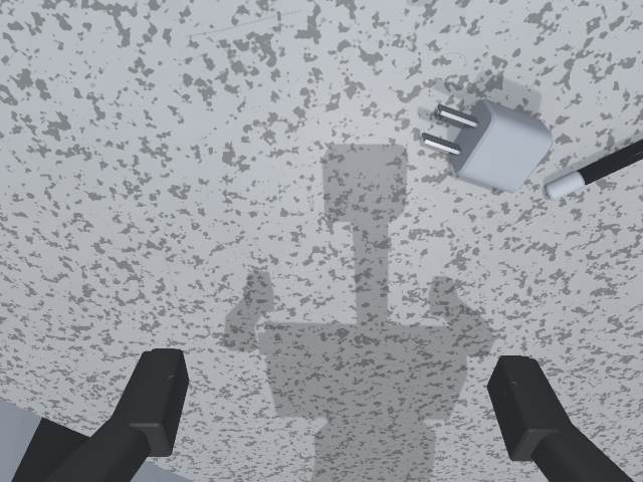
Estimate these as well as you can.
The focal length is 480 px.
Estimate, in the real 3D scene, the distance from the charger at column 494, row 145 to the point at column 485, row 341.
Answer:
In the real scene, the charger at column 494, row 145 and the point at column 485, row 341 are separated by 15.0 cm, point to point.
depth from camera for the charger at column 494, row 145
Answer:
The camera sees the charger at column 494, row 145 at a depth of 17.9 cm.
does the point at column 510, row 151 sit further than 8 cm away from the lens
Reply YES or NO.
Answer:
YES.
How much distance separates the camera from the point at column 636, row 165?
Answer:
The z-distance from the camera to the point at column 636, row 165 is 20.9 cm.
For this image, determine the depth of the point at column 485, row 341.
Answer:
Measured from the camera, the point at column 485, row 341 is 28.8 cm away.
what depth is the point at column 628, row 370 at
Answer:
The distance between the lens and the point at column 628, row 370 is 30.7 cm.
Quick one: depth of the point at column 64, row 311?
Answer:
The distance between the camera and the point at column 64, row 311 comes out to 26.9 cm.
